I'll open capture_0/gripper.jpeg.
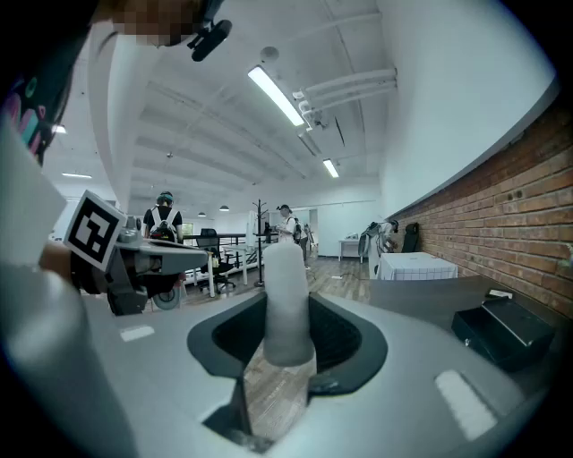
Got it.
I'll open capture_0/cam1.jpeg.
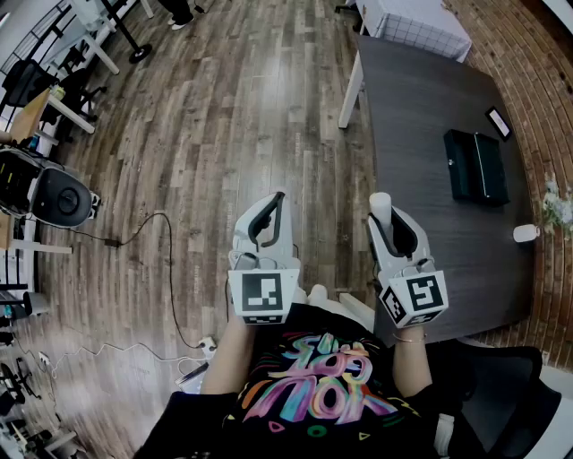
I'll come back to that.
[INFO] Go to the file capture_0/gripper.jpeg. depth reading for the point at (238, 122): 234 centimeters.
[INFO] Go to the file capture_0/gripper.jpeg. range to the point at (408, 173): 140 centimeters.
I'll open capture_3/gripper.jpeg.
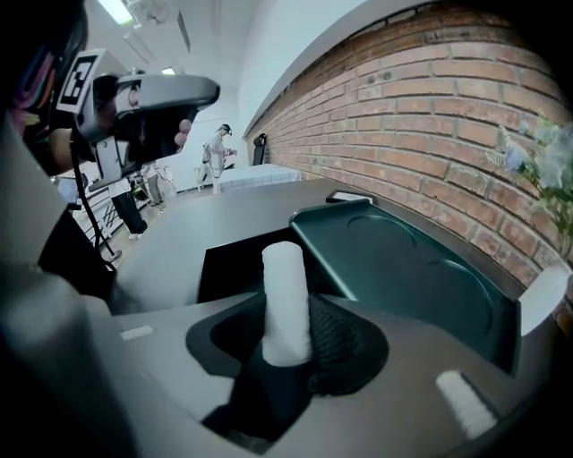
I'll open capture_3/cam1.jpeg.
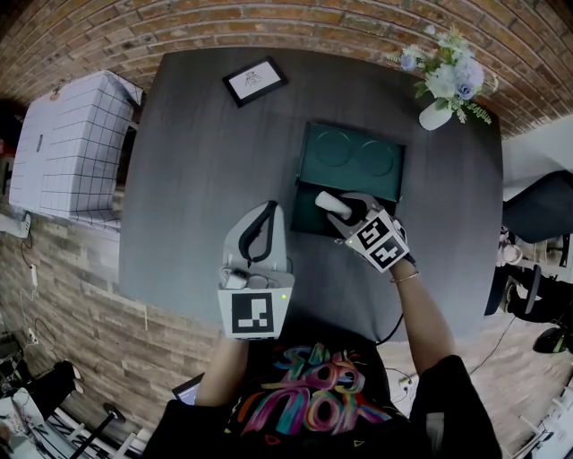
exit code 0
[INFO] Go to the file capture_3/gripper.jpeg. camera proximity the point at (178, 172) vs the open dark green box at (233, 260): The open dark green box at (233, 260).
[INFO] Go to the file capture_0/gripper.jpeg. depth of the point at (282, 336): 8 centimeters.
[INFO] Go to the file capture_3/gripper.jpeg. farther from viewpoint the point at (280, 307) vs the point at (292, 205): The point at (292, 205).
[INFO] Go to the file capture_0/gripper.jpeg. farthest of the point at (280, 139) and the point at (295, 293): The point at (280, 139).
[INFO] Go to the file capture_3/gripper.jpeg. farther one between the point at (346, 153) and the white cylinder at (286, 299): The point at (346, 153).
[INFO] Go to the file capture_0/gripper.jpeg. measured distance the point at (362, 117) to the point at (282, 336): 296 centimeters.
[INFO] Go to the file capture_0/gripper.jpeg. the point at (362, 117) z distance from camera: 183 centimeters.
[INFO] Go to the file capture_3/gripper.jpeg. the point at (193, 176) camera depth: 327 centimeters.
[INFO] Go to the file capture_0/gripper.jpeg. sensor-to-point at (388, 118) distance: 157 centimeters.
